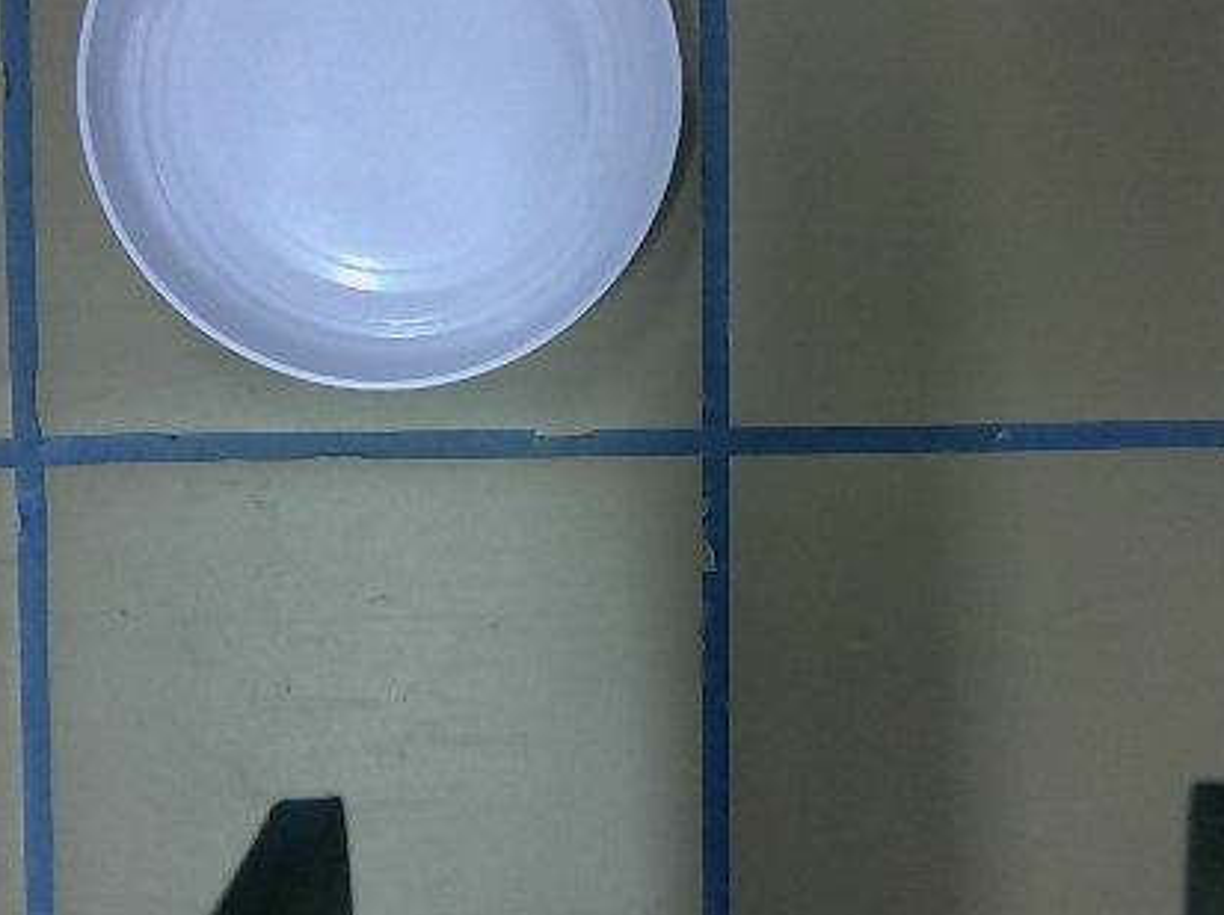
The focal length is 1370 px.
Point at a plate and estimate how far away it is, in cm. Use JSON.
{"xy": [380, 42], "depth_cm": 47.7}
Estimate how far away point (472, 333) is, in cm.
47.3
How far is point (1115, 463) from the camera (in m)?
0.496
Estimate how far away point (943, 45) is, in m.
0.488
